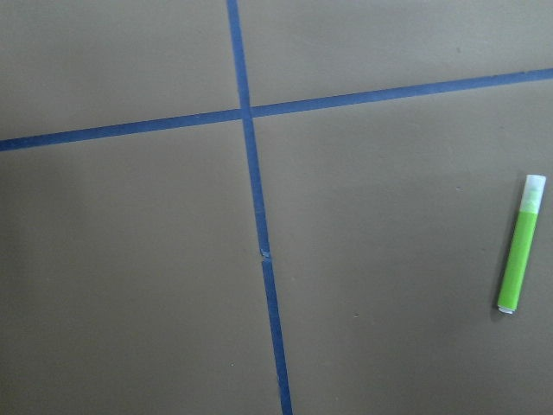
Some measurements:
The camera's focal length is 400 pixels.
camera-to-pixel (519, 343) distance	15in.
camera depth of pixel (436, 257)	15in.
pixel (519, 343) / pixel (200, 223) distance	13in.
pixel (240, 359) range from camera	15in.
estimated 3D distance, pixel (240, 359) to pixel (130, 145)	9in.
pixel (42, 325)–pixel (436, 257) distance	15in.
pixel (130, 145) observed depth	15in.
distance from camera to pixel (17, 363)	15in.
